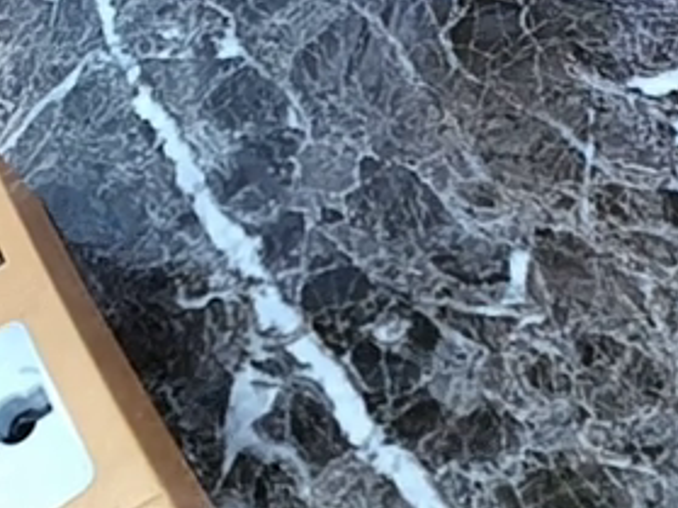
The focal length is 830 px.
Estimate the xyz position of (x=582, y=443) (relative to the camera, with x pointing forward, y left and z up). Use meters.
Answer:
(0.132, -0.040, -0.031)

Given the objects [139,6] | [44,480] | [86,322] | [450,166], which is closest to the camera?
[44,480]

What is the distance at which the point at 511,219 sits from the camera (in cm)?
15.7

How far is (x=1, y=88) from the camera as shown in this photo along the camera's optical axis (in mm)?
212

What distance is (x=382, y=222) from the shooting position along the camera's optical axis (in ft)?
0.53

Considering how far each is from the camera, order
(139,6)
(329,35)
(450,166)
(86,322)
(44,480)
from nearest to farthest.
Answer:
(44,480) < (86,322) < (450,166) < (329,35) < (139,6)

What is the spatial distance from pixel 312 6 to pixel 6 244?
0.10 m

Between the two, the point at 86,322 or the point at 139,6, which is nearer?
the point at 86,322

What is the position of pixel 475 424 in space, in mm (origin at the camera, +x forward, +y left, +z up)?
(137, -23, -28)

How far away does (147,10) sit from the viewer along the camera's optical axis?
21.6 cm

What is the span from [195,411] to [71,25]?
5.03 inches

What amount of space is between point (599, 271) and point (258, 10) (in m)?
0.11

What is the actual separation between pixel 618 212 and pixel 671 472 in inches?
2.03

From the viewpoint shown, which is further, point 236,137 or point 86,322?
point 236,137

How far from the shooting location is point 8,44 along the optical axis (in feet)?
0.73

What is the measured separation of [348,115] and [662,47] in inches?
2.86

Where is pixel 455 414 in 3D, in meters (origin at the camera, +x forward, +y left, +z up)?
(0.139, -0.020, -0.027)

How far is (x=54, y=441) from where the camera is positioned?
11.5cm

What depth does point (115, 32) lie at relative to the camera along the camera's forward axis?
8.41 inches

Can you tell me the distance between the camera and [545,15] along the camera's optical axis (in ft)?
0.61

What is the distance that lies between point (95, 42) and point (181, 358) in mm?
103

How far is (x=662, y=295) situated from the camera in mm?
143

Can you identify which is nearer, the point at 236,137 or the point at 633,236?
the point at 633,236
